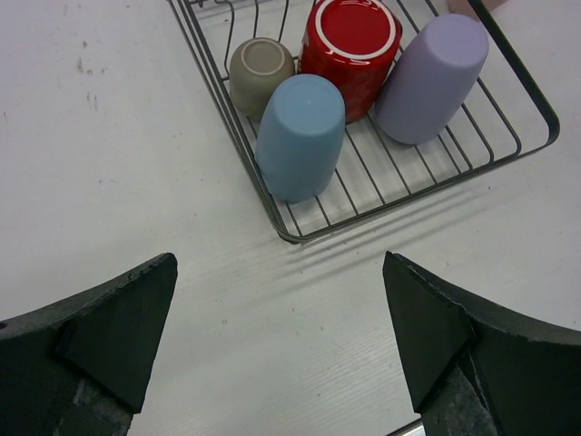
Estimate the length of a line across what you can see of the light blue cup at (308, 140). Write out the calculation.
Actual size ≈ 6.5 cm
Edges: (259, 128), (340, 148)
Size in the image = √((340 − 259)² + (148 − 128)²) = 83 px
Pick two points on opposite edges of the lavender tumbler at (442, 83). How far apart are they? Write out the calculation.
Actual size ≈ 6.6 cm
Edges: (400, 58), (465, 98)
Size in the image = √((465 − 400)² + (98 − 58)²) = 76 px
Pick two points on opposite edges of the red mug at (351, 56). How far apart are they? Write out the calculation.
Actual size ≈ 7.9 cm
Edges: (304, 36), (388, 72)
Size in the image = √((388 − 304)² + (72 − 36)²) = 91 px
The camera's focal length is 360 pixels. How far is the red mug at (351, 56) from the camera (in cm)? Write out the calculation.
Distance = focal length × actual size ÷ size in the image = 360 × 7.9 ÷ 91 = 31.3 cm
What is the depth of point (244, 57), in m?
0.32
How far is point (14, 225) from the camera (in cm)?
33.8
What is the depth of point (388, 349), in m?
0.33
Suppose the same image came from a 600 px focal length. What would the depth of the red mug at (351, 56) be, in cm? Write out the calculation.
Distance = focal length × actual size ÷ size in the image = 600 × 7.9 ÷ 91 = 52.1 cm
